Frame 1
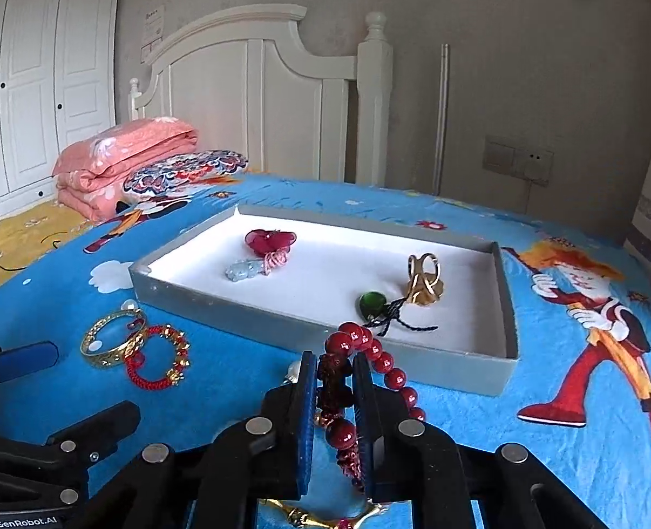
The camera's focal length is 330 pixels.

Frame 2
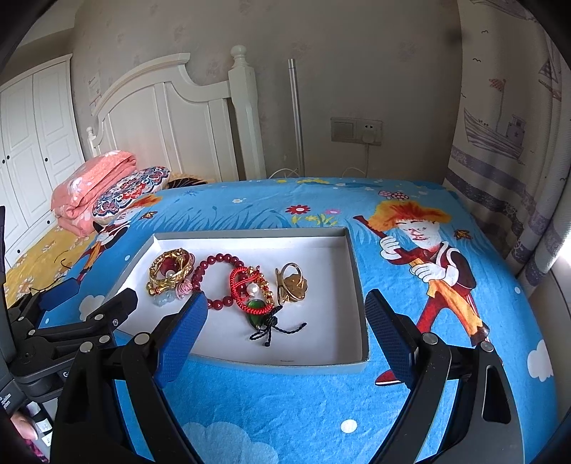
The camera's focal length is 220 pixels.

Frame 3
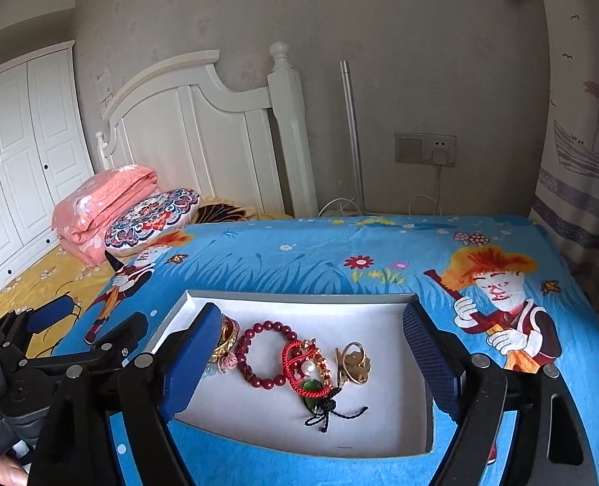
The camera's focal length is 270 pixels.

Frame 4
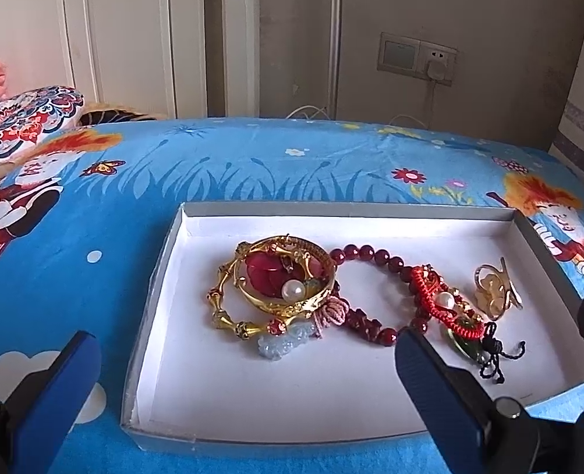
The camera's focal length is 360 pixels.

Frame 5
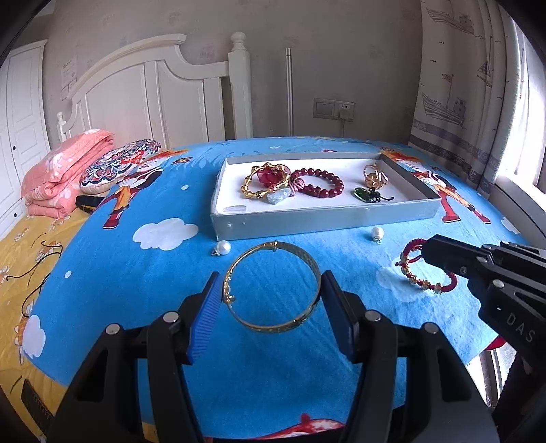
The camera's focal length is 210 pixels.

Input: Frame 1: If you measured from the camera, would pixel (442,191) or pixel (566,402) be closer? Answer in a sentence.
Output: The nearer one is pixel (566,402).
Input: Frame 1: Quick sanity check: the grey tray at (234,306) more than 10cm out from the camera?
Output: Yes.
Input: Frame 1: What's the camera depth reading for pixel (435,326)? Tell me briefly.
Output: Approximately 22.9cm.
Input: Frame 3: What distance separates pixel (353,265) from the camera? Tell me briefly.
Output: Close to 38.3cm.
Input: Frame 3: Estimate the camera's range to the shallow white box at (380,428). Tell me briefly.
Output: Close to 17.9cm.
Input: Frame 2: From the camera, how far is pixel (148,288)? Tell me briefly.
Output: Estimated at 24.6cm.
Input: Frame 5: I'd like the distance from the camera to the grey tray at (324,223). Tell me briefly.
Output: Maybe 21.5cm.
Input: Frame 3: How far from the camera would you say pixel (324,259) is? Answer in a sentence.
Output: It's about 40.8cm away.
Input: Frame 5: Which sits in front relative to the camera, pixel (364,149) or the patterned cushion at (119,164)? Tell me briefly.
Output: Going with pixel (364,149).
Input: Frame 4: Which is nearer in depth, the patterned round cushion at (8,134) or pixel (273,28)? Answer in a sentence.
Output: The patterned round cushion at (8,134) is the nearer one.
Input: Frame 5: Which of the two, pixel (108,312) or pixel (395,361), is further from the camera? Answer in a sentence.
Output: Pixel (108,312) lies farther out.
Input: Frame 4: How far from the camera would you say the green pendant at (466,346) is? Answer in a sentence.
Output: Its depth is about 20.2cm.
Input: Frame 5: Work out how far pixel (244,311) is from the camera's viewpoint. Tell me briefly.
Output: 15.0cm from the camera.
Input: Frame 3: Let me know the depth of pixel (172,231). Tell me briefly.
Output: 58.2cm or so.
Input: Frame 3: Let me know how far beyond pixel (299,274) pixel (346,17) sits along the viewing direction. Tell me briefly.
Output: Something like 16.2cm.
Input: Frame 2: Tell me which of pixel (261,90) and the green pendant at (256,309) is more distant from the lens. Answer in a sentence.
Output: Pixel (261,90) is more distant.
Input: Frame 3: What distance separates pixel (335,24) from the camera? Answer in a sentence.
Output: I'd estimate 57.5cm.
